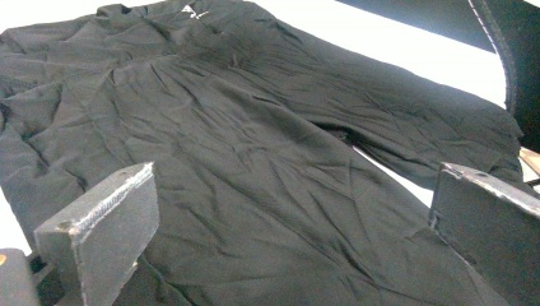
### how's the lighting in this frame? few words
Bright, with washed-out white background

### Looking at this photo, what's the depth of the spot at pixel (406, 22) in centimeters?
49.6

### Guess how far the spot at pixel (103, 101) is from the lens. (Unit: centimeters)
21.3

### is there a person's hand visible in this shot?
No, there's no hand in view.

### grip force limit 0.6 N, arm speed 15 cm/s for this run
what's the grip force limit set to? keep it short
0.6 N

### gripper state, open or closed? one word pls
Open

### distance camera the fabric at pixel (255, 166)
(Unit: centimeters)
19.4

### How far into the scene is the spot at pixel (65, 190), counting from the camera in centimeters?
15.3

